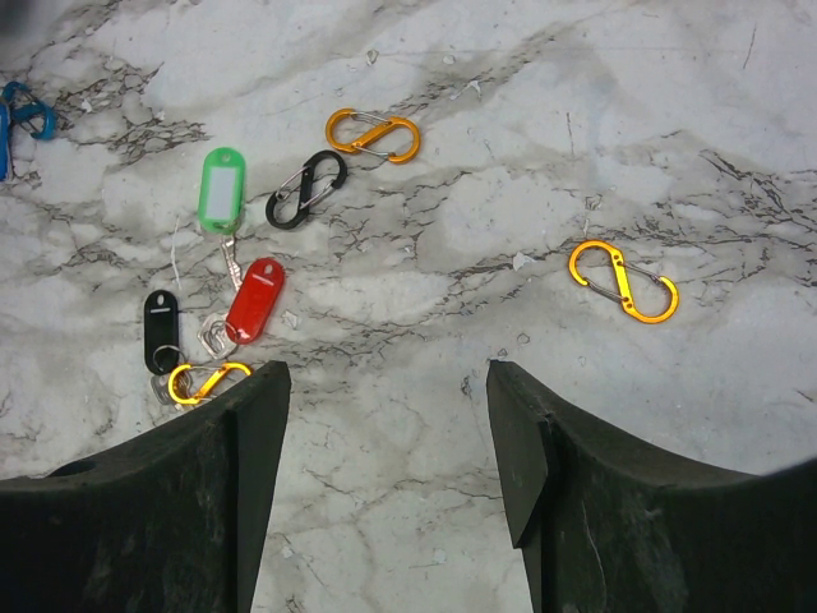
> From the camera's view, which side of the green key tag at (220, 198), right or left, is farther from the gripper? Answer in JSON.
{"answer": "left"}
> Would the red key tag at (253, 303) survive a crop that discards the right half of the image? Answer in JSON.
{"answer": "yes"}
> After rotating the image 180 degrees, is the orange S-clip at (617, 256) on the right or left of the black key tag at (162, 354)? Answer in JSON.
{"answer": "left"}
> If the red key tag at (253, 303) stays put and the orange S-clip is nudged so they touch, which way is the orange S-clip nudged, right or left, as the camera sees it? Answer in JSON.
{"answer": "left"}
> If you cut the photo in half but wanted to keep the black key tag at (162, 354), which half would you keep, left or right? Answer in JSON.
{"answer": "left"}
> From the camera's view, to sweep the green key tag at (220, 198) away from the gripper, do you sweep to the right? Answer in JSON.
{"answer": "no"}
